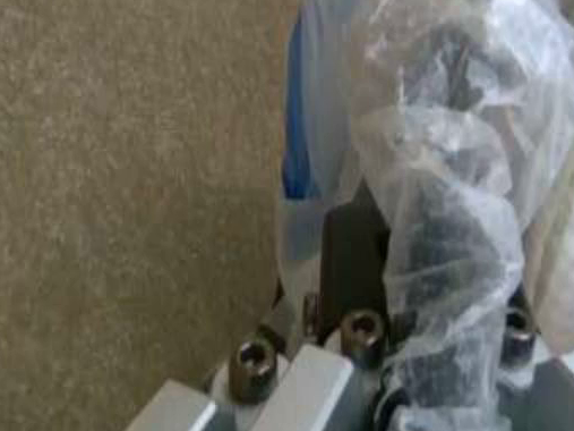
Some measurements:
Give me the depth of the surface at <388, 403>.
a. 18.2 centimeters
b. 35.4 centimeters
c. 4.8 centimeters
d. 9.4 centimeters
d

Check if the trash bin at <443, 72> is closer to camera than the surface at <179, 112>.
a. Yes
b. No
a

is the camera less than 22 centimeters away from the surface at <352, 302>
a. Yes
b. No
a

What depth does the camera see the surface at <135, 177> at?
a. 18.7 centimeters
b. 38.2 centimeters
b

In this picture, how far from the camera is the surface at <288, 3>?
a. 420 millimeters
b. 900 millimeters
a

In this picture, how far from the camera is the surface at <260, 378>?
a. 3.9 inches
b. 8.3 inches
a

